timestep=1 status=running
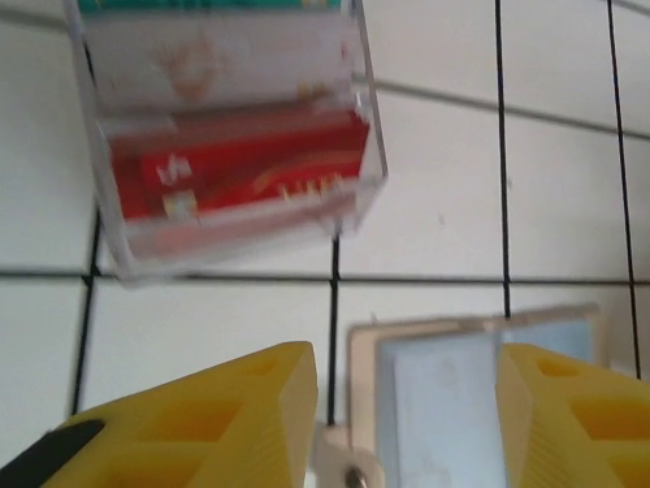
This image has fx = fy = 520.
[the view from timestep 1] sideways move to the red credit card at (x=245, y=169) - 58 millimeters left.
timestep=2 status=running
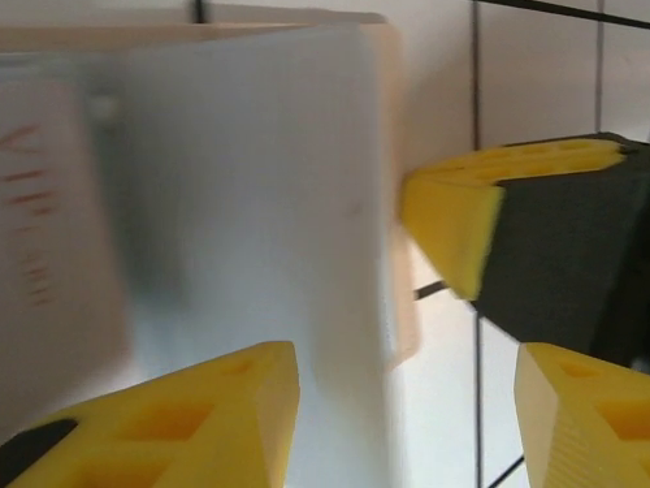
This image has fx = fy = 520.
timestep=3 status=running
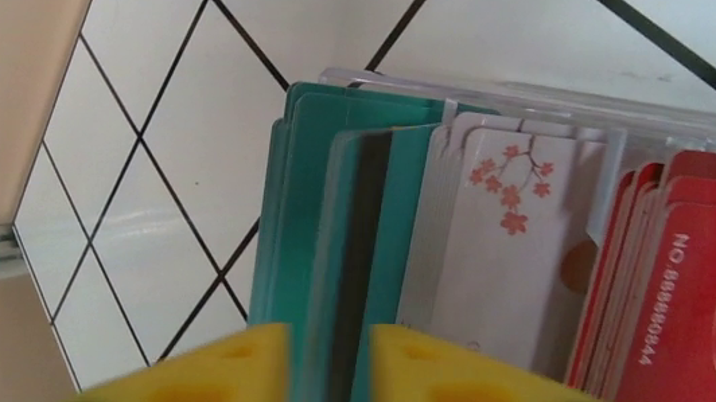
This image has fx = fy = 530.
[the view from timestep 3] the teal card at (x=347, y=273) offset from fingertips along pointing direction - 25 millimeters.
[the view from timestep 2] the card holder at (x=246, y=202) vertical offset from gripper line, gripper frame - 16 millimeters up.
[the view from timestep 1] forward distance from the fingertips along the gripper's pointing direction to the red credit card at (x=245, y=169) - 98 millimeters.
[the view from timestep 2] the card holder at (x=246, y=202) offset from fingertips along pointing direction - 32 millimeters.
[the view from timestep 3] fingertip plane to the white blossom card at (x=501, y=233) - 26 millimeters.
